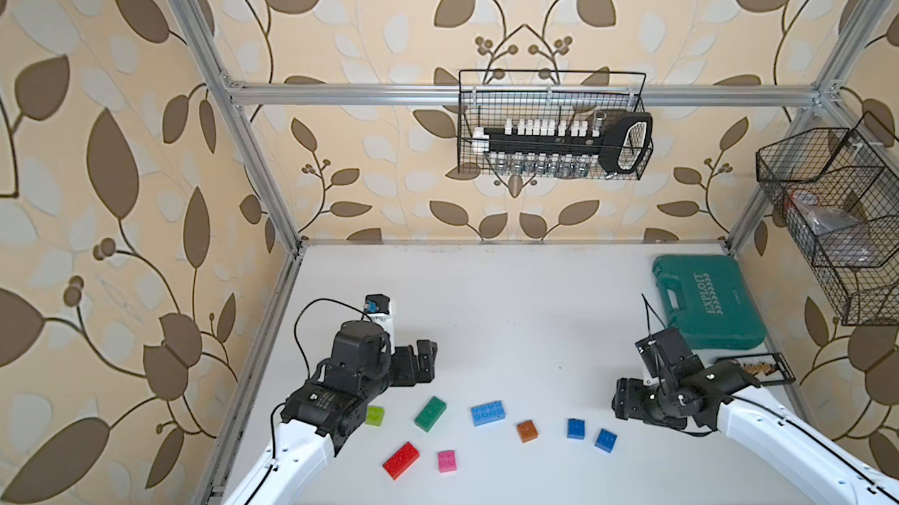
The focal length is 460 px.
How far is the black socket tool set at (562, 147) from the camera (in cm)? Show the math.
Edge pixels: (562, 119), (562, 175)
True span ≈ 10.7 cm
Span in pixels = 175 − 119 = 56 px
Distance = focal length × true span ÷ span in pixels = 460 × 10.7 ÷ 56 = 87.9 cm
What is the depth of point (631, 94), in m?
0.91
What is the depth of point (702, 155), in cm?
105.8
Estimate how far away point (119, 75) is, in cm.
69.4
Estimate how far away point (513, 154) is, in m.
0.87
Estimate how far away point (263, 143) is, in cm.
104.3
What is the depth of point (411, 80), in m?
0.92
